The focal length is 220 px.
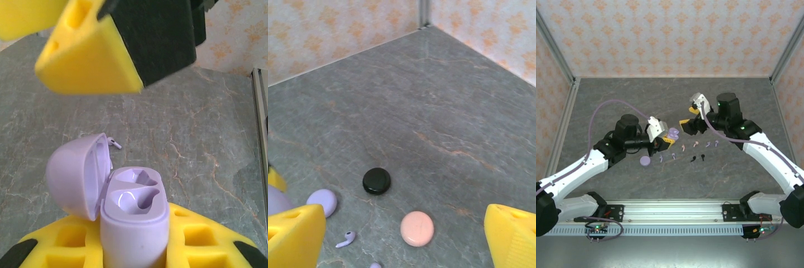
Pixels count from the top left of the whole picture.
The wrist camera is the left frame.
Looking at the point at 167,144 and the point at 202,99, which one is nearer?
the point at 167,144

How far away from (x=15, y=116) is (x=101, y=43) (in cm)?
44.5

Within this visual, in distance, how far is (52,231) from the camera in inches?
2.60

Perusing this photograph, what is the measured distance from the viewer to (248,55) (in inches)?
24.20

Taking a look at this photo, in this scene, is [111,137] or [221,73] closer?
[111,137]

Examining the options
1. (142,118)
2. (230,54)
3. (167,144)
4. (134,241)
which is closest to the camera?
(134,241)

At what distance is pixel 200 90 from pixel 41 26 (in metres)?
0.461

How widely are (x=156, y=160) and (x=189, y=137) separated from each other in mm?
92

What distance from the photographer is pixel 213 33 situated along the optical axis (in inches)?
23.67

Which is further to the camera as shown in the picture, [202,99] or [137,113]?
[202,99]

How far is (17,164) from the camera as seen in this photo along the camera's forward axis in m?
0.367

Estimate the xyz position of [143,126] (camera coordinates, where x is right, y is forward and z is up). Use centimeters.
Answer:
(1.9, 44.7, 1.5)

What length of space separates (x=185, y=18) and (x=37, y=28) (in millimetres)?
105

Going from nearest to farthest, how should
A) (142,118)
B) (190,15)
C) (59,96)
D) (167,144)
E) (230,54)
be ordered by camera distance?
1. (190,15)
2. (167,144)
3. (142,118)
4. (59,96)
5. (230,54)

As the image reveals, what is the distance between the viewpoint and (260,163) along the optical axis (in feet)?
1.303

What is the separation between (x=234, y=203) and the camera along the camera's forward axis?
1.116 ft

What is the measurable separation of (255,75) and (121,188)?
66.1cm

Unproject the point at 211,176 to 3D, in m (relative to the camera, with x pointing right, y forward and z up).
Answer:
(0.132, 0.372, -0.072)

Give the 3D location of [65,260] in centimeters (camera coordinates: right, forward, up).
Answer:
(-1.8, 5.6, -3.3)

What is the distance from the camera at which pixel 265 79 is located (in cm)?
59.2

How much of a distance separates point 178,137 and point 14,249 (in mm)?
394

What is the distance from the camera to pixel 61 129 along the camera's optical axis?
1.410 feet

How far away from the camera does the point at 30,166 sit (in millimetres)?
366
